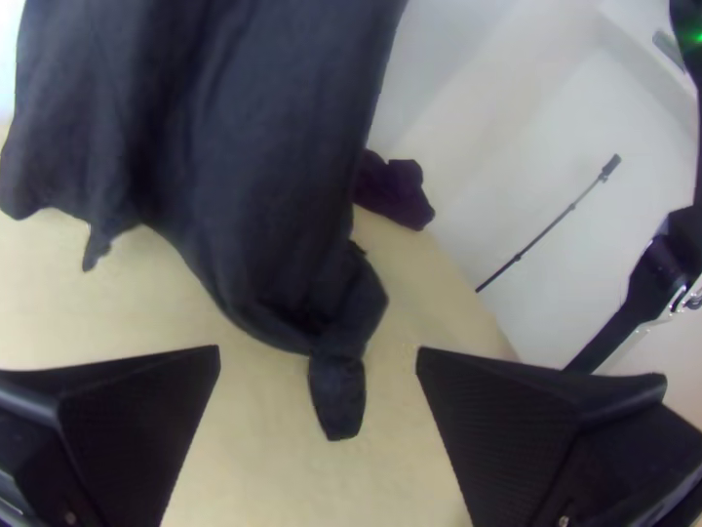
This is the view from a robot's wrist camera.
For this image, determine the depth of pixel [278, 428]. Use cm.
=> 27.3 centimeters
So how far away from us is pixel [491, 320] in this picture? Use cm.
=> 72.4 centimeters
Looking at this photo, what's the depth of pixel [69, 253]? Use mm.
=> 239 millimeters
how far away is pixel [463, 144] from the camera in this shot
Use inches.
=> 55.4 inches
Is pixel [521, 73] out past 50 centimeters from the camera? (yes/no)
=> yes
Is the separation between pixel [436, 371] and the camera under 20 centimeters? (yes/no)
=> yes
